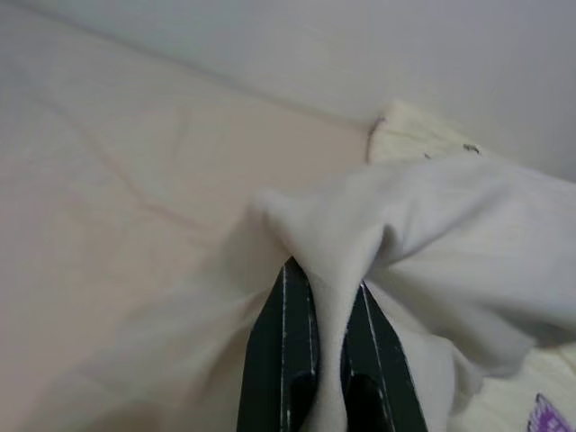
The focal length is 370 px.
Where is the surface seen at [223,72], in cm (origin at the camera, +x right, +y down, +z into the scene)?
(-17.1, -35.4, 93.5)

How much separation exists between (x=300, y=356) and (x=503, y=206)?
0.384 feet

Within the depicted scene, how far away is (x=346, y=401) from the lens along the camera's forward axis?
2.76 inches

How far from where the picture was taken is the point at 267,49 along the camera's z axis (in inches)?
35.13

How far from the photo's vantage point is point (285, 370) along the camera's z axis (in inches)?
2.60

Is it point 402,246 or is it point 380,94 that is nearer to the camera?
point 402,246

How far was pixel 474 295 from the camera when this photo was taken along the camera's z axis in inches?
4.66

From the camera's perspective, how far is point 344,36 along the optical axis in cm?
86.5

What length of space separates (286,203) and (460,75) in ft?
3.11

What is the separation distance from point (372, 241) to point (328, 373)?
0.04 metres

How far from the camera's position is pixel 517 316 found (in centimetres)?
12.3

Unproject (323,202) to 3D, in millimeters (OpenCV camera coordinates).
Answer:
(10, -3, 115)

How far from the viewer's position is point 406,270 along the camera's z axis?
0.12 metres

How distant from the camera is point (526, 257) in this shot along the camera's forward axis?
5.27 inches

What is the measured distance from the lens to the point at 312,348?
0.07 m

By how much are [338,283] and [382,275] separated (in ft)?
0.13

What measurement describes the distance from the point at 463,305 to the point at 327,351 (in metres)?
0.07

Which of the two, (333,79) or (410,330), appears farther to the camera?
(333,79)

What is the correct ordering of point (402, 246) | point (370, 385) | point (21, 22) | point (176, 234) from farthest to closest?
point (21, 22)
point (176, 234)
point (402, 246)
point (370, 385)

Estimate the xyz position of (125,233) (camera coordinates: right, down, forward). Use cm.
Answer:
(-23.6, 3.0, 52.7)

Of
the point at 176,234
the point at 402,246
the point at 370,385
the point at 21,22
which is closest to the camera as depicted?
the point at 370,385

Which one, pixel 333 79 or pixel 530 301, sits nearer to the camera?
pixel 530 301

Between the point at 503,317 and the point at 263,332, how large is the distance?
91 millimetres
